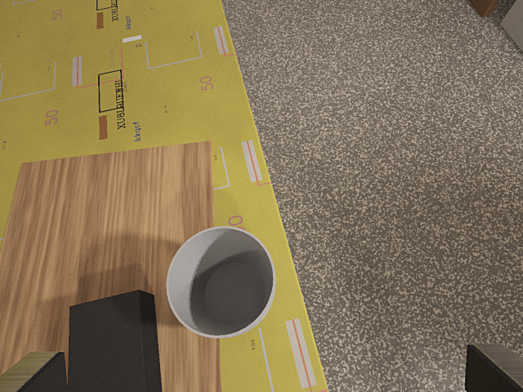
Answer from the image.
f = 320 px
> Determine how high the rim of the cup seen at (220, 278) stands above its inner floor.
0.075 meters
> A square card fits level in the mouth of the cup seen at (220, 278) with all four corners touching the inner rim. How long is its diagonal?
0.072 meters
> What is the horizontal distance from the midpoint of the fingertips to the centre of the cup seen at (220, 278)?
0.059 meters
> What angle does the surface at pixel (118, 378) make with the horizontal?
0°
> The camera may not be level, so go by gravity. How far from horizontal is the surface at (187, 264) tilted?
87°
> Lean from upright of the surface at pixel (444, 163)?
90°
